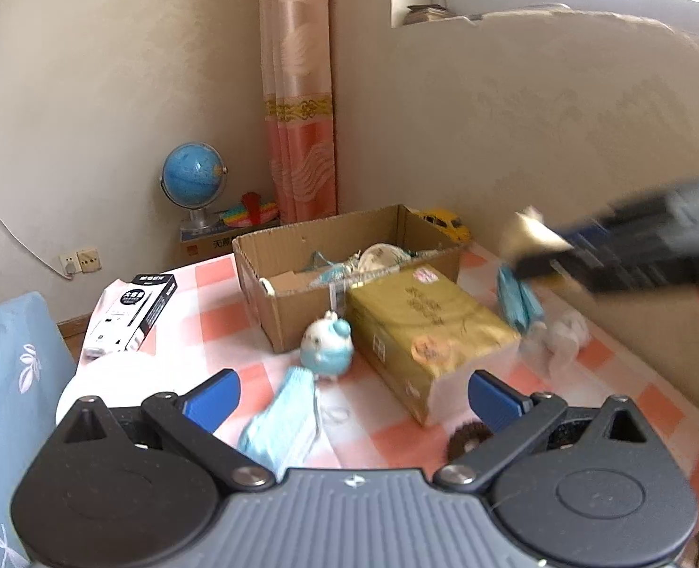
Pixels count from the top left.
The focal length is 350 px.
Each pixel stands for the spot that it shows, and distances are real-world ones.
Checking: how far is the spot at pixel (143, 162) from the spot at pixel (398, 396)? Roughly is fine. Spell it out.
one hundred eighteen centimetres

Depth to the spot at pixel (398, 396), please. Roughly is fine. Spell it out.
twenty-seven centimetres

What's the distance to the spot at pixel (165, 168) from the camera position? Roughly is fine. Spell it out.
ninety-five centimetres

